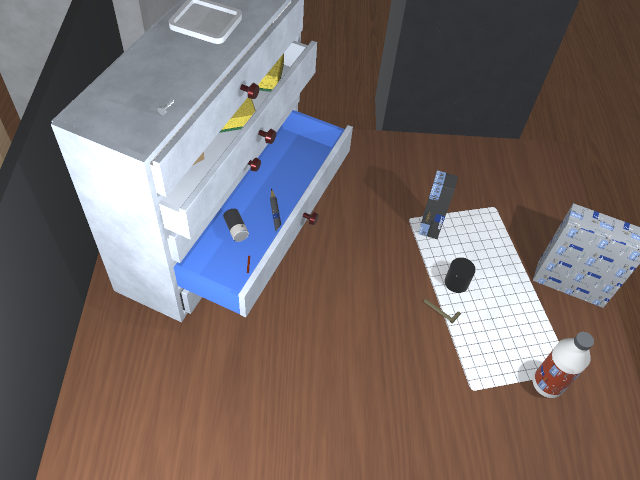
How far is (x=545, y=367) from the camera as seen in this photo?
3.949 feet

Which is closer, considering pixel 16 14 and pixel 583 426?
pixel 583 426

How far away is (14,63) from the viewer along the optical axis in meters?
1.821

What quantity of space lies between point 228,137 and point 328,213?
1.182 ft

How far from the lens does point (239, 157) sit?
1.121m

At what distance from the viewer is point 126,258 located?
1182 mm

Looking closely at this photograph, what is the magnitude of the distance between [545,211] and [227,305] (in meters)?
0.798

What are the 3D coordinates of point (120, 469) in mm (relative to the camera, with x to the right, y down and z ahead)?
(-346, 398, 1121)

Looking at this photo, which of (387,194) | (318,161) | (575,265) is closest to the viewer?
(575,265)

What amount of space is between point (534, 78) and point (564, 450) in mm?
1692

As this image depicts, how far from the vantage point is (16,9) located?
167.9 cm

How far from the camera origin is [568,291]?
4.530 feet

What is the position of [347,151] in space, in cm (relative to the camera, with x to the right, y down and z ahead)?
(6.1, -19.7, 143.7)

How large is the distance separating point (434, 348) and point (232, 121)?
0.594 m

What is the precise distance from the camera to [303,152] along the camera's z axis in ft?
4.727

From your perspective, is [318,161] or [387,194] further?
[387,194]

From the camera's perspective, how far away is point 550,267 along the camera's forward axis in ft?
4.426
